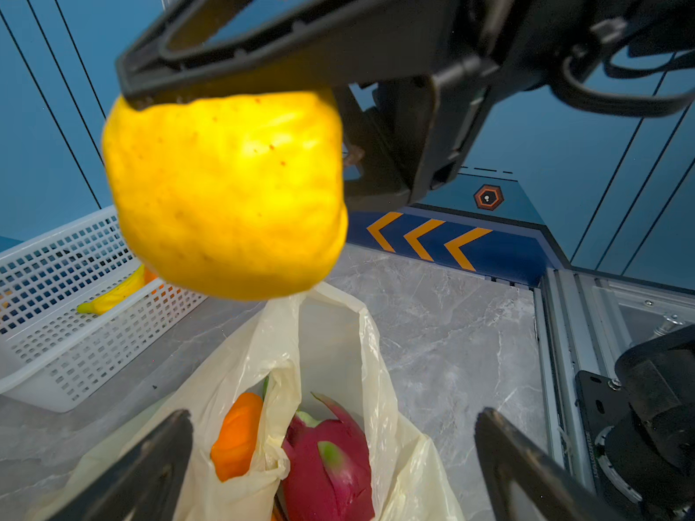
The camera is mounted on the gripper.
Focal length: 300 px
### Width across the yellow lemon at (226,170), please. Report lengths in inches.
I'd say 2.3 in.

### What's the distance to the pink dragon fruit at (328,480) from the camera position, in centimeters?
Maybe 21.6 cm.

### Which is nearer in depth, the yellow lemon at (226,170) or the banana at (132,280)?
The yellow lemon is in front.

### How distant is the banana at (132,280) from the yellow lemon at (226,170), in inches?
It's about 19.9 in.

